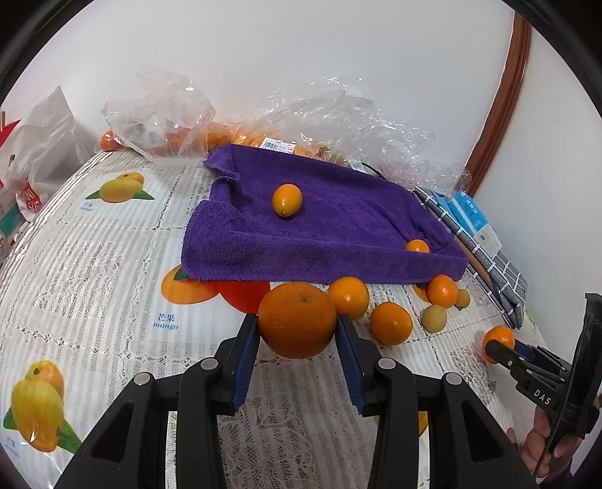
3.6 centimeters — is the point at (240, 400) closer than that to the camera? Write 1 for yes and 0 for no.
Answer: 0
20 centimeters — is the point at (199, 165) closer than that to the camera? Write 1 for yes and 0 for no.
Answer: 0
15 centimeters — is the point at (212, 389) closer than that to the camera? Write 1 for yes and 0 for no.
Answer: 1
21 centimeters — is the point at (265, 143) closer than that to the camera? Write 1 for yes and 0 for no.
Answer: 0
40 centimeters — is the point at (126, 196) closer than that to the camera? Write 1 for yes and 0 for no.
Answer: 1
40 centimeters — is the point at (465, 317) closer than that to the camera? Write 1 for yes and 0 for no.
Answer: 1
